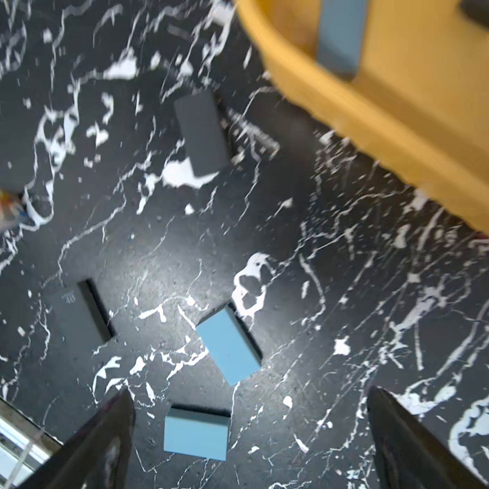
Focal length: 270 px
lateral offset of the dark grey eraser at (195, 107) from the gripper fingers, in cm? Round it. 4 cm to the left to line up with the dark grey eraser at (195, 107).
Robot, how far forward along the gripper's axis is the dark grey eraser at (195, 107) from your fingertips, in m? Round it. It's 0.12 m.
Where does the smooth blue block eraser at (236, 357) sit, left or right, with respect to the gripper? I'm going with left.
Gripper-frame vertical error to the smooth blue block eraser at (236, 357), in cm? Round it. The TCP, moving up or down in the gripper frame to center on the smooth blue block eraser at (236, 357), needs to go 5 cm down.
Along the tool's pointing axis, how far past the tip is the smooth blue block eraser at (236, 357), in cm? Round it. Roughly 7 cm ahead of the tips.
